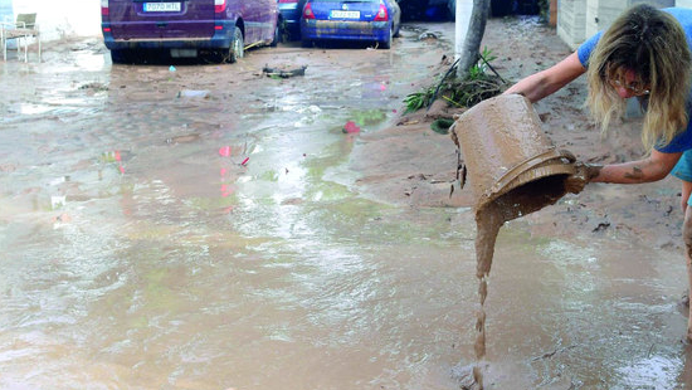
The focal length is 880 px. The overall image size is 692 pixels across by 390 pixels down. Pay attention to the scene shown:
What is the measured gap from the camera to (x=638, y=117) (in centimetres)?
763

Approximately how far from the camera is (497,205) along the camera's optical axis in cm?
333

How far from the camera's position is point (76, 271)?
4863 millimetres

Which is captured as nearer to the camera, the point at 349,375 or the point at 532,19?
the point at 349,375

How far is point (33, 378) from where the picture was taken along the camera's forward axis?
3619mm

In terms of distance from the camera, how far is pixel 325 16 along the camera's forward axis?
635 inches

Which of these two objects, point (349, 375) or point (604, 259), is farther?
point (604, 259)

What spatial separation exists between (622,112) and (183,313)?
2.29 m

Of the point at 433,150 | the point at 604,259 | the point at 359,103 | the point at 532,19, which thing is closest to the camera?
the point at 604,259

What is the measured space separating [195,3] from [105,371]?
10414mm

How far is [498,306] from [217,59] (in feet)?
35.3

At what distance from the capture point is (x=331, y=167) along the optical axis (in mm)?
7108

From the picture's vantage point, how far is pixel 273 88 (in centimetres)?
1156

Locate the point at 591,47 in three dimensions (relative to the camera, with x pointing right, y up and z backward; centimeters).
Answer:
(89, 54, -316)

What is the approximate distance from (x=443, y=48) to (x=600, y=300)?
12.3m

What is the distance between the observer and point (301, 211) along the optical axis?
592 centimetres

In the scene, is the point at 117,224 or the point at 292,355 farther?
the point at 117,224

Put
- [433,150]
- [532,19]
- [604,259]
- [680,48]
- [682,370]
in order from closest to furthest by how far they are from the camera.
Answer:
[680,48], [682,370], [604,259], [433,150], [532,19]

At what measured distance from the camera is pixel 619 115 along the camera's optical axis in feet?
9.76

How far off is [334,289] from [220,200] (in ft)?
6.33

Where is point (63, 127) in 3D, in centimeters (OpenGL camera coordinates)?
(-285, 68, -904)

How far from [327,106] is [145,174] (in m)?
3.49

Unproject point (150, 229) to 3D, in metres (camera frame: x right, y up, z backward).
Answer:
(-1.22, -0.21, -5.58)
